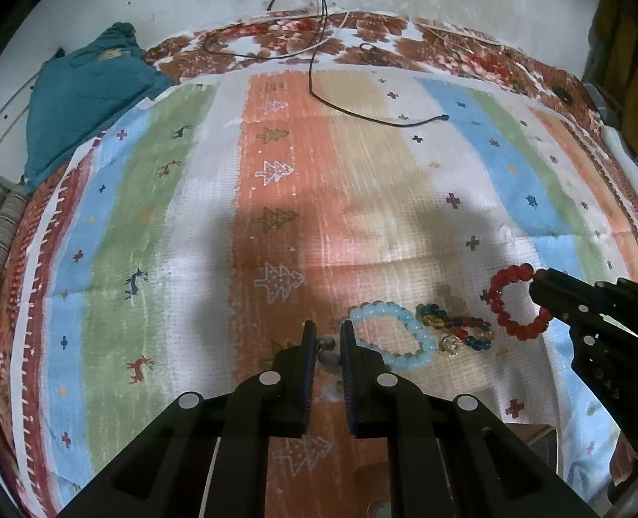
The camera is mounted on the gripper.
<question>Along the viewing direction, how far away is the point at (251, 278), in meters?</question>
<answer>approximately 0.213 meters</answer>
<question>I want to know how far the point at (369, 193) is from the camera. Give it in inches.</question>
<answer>approximately 10.2 inches</answer>
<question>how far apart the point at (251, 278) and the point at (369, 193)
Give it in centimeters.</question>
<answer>approximately 14.3 centimeters</answer>
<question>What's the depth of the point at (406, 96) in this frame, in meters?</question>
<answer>approximately 0.357 meters</answer>
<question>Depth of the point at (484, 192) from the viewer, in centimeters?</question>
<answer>approximately 26.3 centimeters</answer>
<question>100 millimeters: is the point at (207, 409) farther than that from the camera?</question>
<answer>no</answer>
